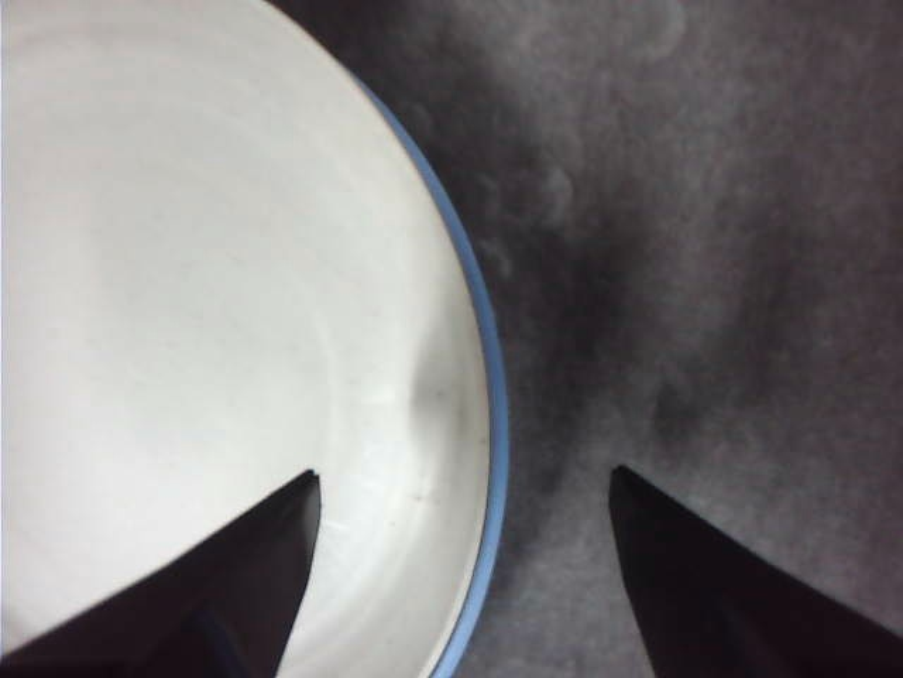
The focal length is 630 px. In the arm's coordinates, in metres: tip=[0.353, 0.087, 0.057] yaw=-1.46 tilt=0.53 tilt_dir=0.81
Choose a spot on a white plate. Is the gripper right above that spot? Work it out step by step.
White plate: at (246, 304)
Where the gripper would land: (478, 483)
Gap right in the image ≈ -0.069 m
Gap up in the image ≈ 0.039 m
Image right, in the arm's axes = (cos(yaw), sin(yaw)) = (cos(-1.46), sin(-1.46)) = (0.111, -0.994)
Image up, in the arm's axes = (-sin(yaw), cos(yaw)) = (0.994, 0.111)
Move = gap right · image right + gap up · image up = -0.069 · (0.111, -0.994) + 0.039 · (0.994, 0.111) = (0.031, 0.073) m
Goal = tip + move = (0.353, 0.087) + (0.031, 0.073) = (0.384, 0.160) m
Distance to move = √(0.031² + 0.073²) = 0.079 m
Lined up (within 0.02 m)? 0.079 ≥ 0.02, so no
